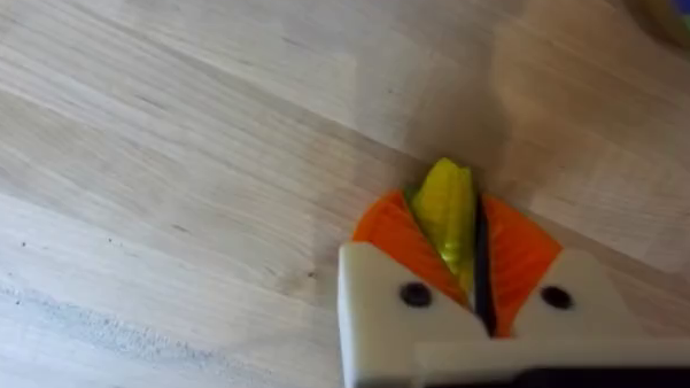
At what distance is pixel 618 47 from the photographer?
185mm

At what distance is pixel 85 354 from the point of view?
218mm

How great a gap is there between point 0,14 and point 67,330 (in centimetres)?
14.9

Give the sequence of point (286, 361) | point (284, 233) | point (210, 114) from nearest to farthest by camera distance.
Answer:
point (210, 114)
point (284, 233)
point (286, 361)

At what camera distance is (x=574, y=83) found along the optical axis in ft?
0.621

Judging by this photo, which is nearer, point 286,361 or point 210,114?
point 210,114

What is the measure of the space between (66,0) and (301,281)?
158mm

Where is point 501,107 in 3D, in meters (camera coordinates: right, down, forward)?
(0.071, -0.039, 0.191)

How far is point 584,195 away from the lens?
0.207 meters

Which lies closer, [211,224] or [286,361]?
[211,224]

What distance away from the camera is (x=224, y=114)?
0.604ft

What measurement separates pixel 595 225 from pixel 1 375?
31.8cm

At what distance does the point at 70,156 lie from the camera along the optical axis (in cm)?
18.6

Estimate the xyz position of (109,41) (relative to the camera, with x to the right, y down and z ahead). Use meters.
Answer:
(-0.097, -0.063, 0.172)

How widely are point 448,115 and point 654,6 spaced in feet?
0.296

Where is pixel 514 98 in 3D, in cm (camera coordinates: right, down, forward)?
(7.7, -4.3, 19.0)

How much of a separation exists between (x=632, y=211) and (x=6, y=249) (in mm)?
306

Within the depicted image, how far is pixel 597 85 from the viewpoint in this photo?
0.624 feet

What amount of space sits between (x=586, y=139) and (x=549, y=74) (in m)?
0.037

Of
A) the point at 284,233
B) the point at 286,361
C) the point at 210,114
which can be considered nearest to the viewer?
the point at 210,114

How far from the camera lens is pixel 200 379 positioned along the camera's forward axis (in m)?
0.228

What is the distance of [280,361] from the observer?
8.95 inches

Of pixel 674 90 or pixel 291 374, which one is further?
pixel 291 374
